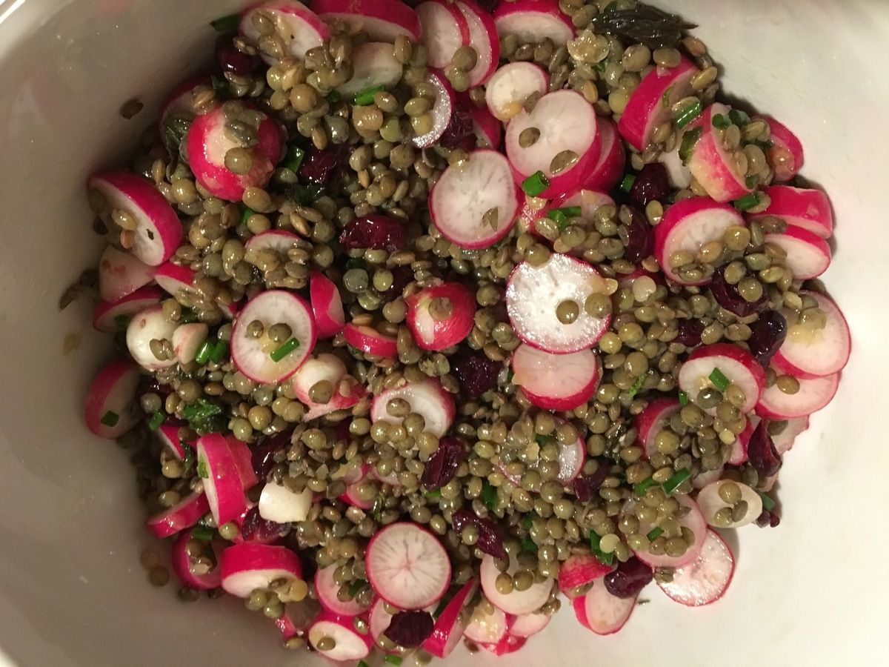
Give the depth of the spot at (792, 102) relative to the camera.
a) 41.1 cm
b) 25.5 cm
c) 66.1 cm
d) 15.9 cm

b)

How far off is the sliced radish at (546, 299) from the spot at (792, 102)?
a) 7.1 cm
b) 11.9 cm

a)

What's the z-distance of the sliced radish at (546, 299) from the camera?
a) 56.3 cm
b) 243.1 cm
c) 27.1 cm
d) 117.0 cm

c)

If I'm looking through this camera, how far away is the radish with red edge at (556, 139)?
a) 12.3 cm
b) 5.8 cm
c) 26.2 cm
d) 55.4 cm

c)

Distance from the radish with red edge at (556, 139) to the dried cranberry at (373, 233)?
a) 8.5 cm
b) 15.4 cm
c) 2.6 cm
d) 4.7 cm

d)

